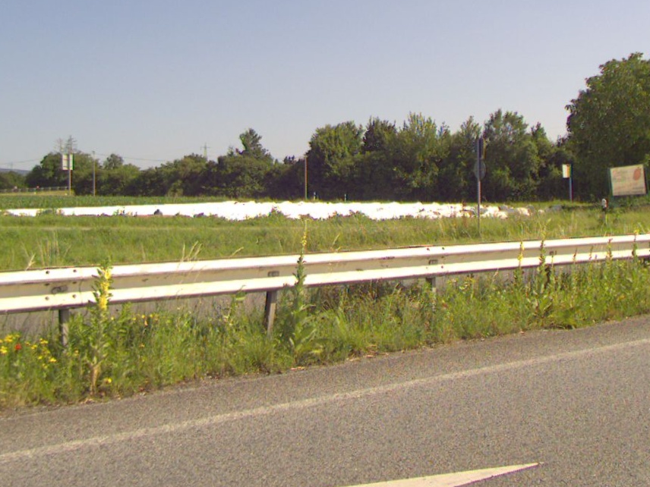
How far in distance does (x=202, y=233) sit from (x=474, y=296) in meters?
12.9

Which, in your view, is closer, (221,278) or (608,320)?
(221,278)

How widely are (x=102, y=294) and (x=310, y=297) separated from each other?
238 cm

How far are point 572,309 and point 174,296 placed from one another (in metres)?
4.24

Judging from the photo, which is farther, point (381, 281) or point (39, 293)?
point (381, 281)

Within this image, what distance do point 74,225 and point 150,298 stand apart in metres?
13.6

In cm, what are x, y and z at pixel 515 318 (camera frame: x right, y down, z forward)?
(188, 71, 766)

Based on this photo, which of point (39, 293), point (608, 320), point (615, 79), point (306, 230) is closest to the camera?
point (39, 293)

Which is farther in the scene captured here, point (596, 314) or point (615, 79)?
point (615, 79)

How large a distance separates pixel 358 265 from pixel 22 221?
14081mm

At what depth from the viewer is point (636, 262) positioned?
9.63 m

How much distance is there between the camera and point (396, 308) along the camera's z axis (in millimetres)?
7384

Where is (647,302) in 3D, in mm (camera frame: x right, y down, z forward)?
(3658, 622, 8850)

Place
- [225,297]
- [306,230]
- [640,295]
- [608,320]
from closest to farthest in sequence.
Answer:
[225,297]
[608,320]
[640,295]
[306,230]

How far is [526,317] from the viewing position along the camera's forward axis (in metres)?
7.78

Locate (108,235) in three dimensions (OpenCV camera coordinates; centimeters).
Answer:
(-557, -20, 1896)

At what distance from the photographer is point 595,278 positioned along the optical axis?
9.54 meters

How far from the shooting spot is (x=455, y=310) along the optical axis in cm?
750

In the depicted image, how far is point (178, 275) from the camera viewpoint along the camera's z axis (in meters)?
6.51

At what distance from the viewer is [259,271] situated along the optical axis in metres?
6.98

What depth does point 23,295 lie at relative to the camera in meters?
5.74

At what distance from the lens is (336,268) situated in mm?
7476

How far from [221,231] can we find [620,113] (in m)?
37.0
